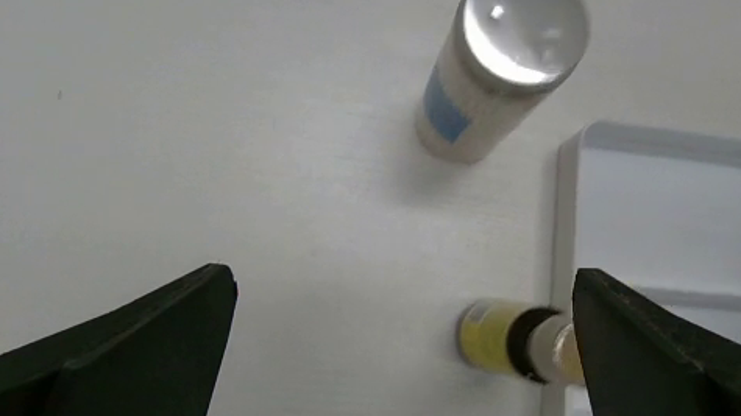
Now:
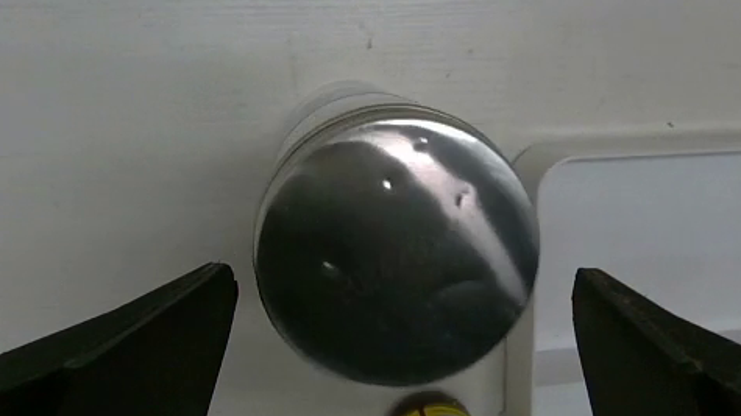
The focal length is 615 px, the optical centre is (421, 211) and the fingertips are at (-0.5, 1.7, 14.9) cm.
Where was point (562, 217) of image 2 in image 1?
[592, 193]
